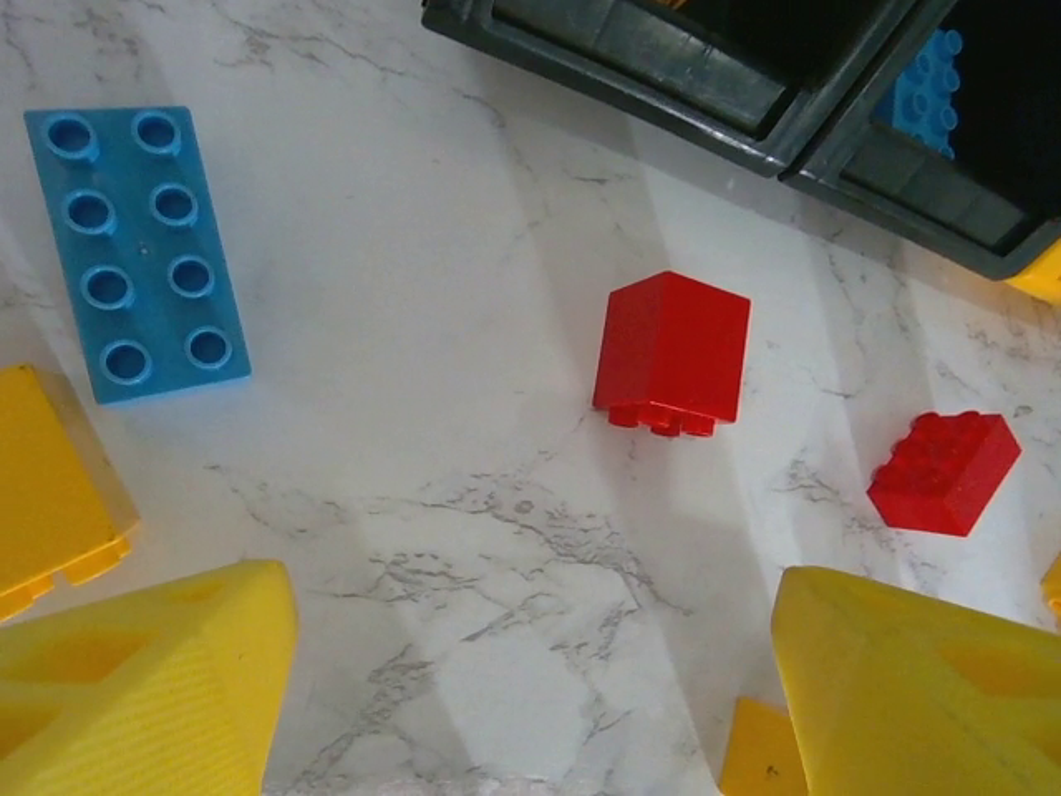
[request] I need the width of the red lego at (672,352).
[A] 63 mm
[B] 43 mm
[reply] [B] 43 mm
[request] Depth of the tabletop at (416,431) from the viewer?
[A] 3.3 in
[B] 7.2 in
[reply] [B] 7.2 in
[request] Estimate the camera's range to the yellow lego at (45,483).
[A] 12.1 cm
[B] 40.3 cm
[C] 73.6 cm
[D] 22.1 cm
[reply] [A] 12.1 cm
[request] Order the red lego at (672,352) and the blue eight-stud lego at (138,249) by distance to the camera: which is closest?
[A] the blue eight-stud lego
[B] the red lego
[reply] [A] the blue eight-stud lego
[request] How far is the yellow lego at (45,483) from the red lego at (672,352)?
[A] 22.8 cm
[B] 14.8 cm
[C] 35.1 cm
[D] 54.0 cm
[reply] [B] 14.8 cm
